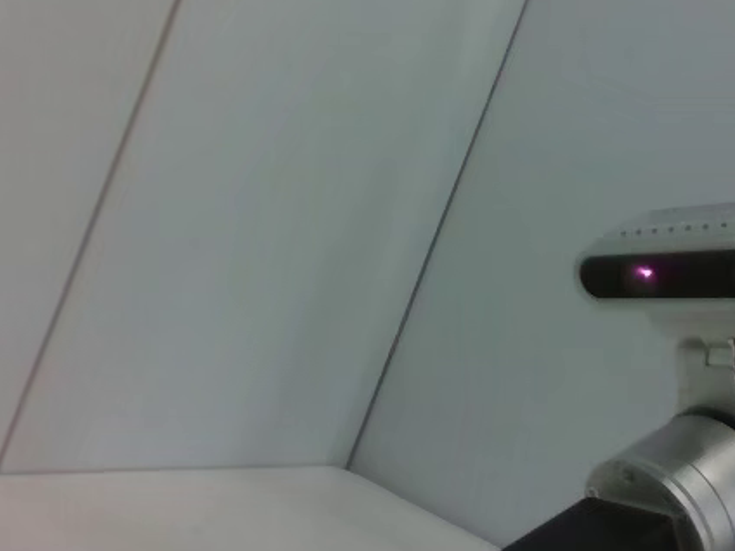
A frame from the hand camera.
**Question:** Let me know whether point (56, 494) is farther from the camera than 17 inches.
**Answer:** Yes.

**Question:** Let me know whether point (321, 144) is farther from the camera than 70 inches.
**Answer:** No.

**Question:** Let me know whether point (276, 177) is farther from the camera than 50 inches.
**Answer:** No.

